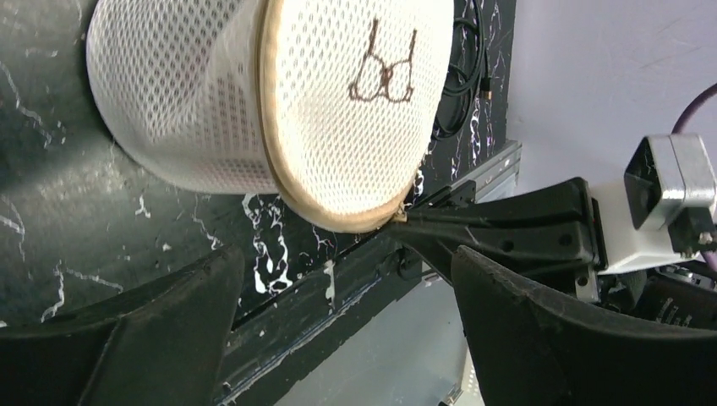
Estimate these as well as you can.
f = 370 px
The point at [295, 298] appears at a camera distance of 0.382 metres.
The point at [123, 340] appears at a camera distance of 0.071 metres.
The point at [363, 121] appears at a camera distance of 0.188 metres.
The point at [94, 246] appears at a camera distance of 0.232 metres.
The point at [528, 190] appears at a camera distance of 0.733 metres.
